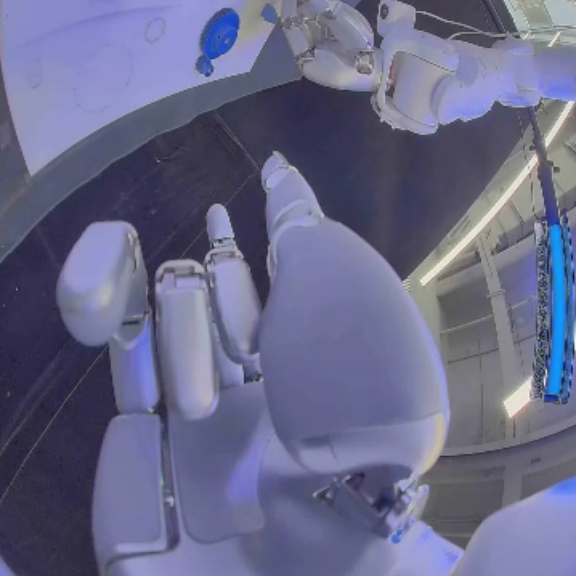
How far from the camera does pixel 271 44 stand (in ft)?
1.035

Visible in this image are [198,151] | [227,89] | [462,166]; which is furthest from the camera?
[462,166]

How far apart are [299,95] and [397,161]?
52.9 centimetres

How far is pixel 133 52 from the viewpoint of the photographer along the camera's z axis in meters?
0.121

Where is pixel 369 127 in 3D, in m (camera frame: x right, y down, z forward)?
(0.383, -0.575, 0.831)

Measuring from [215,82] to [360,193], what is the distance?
2.816ft

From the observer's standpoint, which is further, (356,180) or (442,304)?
(442,304)

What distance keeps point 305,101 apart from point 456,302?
9.475 feet

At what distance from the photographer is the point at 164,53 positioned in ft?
0.507

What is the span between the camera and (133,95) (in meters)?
0.164

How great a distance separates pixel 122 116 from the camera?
174 millimetres

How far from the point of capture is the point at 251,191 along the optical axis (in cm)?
85.4

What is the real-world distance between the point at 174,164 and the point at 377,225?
0.980m

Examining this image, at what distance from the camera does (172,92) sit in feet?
0.717

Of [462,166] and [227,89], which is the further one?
[462,166]

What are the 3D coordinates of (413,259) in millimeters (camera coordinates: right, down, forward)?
(739, -119, 1150)

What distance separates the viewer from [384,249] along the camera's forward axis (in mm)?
1123

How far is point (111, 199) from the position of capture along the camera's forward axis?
0.521m

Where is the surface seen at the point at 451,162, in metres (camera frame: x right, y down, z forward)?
(0.861, -0.487, 0.855)

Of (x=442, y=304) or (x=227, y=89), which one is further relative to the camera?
(x=442, y=304)

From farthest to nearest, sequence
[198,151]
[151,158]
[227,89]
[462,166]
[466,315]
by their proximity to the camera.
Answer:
[466,315], [462,166], [198,151], [151,158], [227,89]

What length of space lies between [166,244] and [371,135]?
3.096ft
